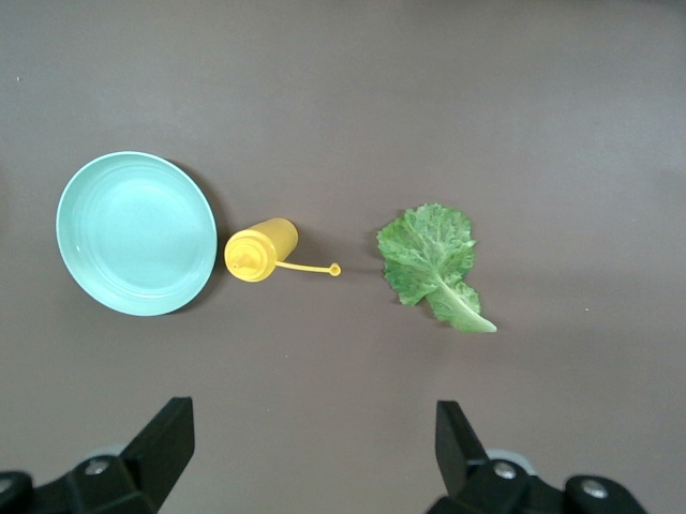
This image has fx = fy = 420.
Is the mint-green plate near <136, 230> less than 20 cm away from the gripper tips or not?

nope

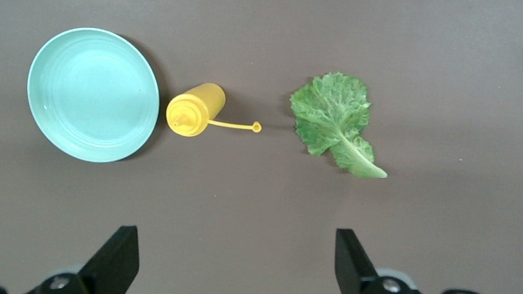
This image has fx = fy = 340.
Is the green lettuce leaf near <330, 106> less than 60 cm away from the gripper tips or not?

yep

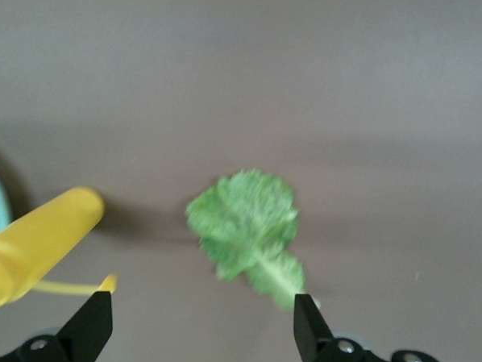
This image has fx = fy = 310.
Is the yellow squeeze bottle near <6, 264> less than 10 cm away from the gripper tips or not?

nope

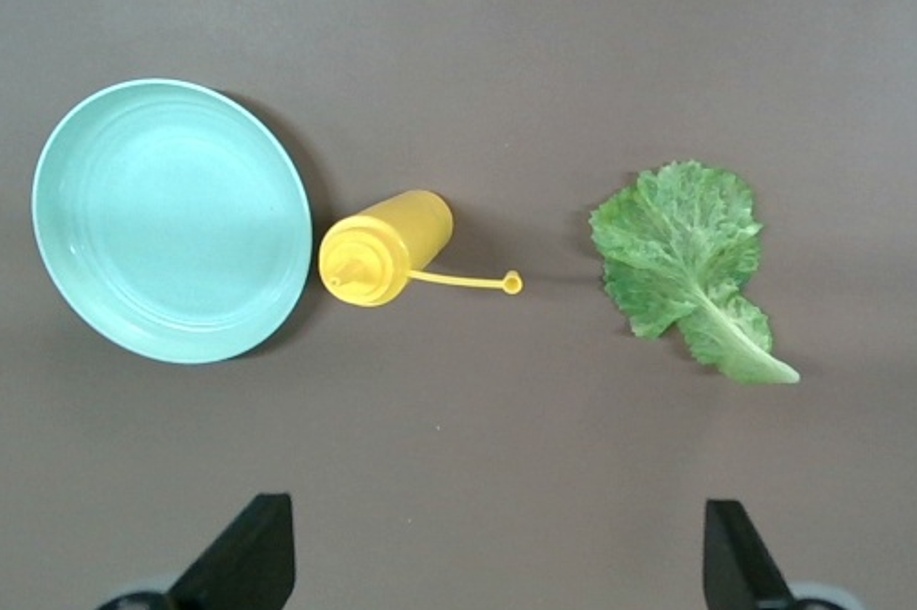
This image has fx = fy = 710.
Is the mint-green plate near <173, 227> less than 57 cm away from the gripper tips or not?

yep

